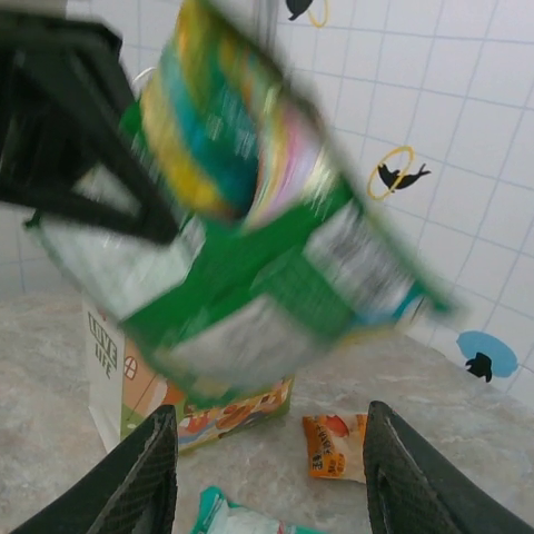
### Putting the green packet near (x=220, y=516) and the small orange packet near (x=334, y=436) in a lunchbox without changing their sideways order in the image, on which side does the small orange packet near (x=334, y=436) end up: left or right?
Right

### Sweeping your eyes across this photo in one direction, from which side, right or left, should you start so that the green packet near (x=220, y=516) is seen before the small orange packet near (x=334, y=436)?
Left

